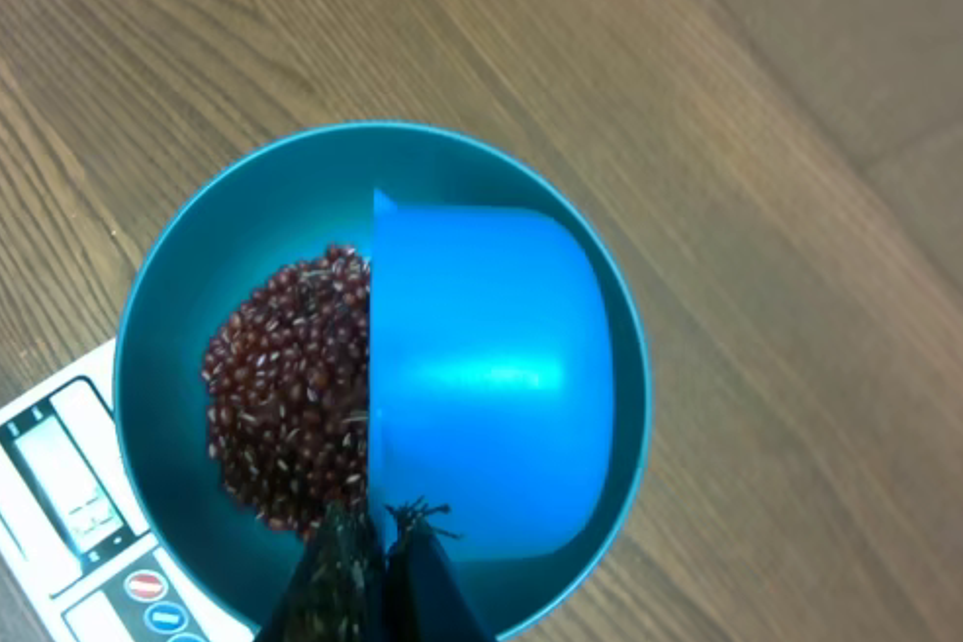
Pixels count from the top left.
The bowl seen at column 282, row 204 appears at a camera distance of 23.0 cm.
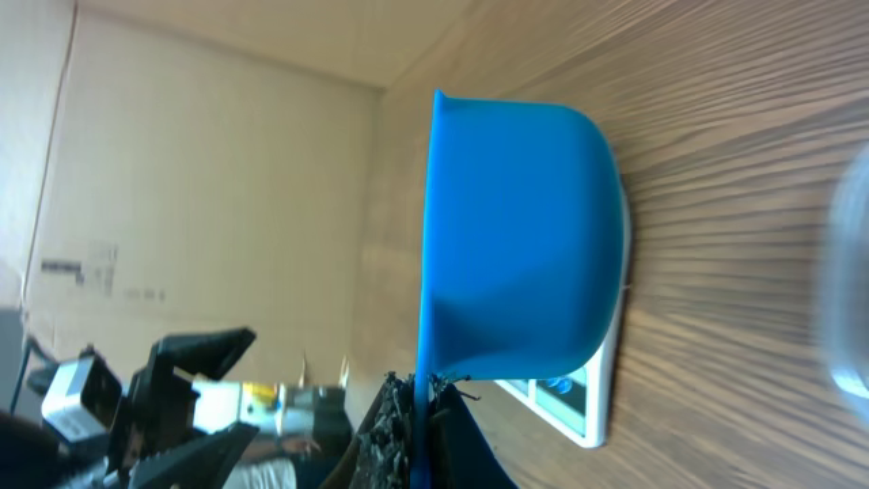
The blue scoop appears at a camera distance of 10.1 cm.
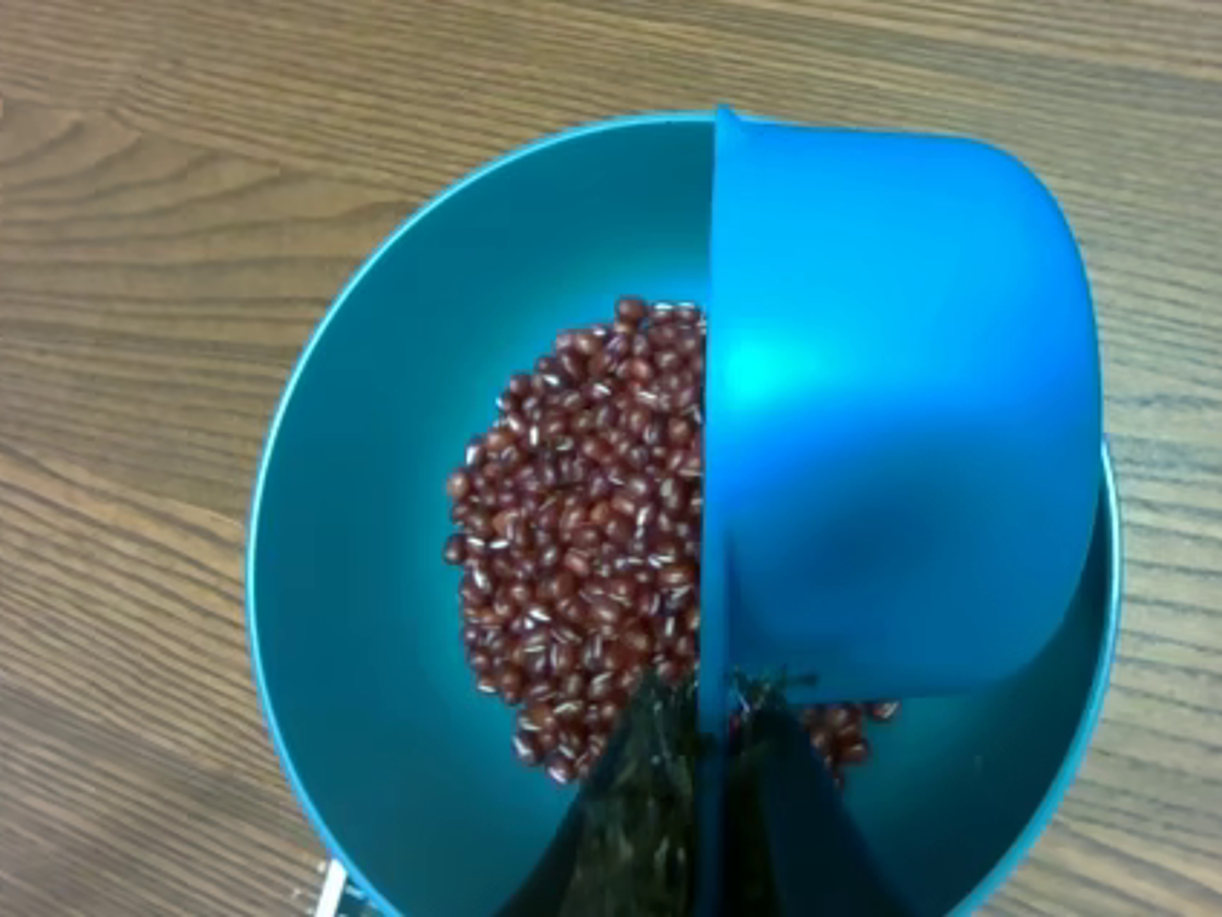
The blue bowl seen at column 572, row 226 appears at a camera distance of 21.0 cm.
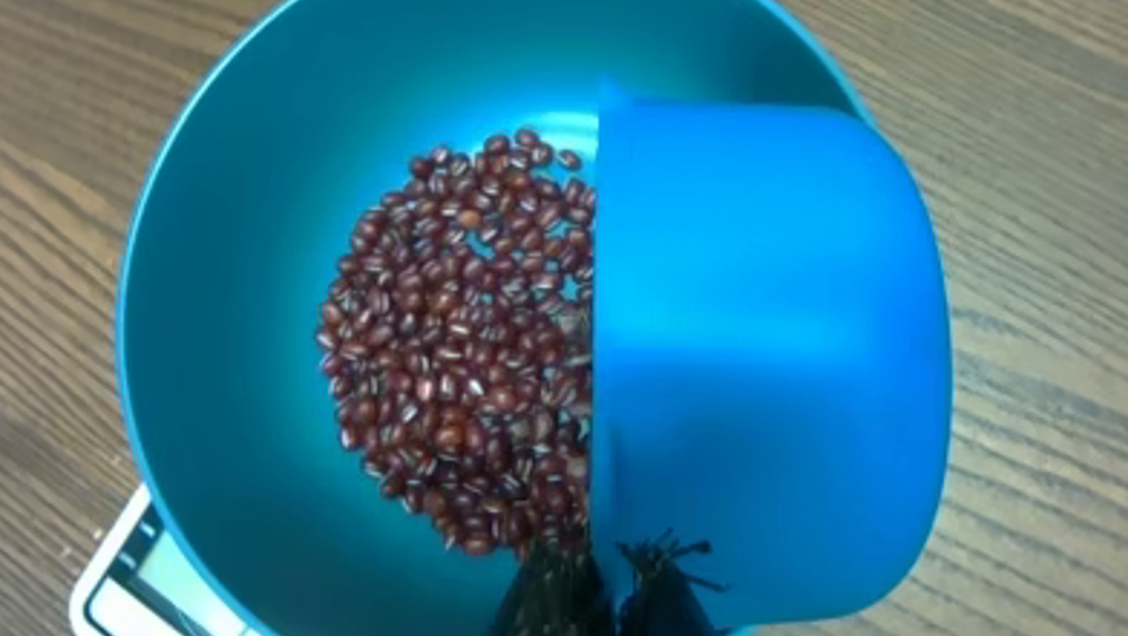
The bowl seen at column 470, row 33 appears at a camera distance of 23.4 cm.
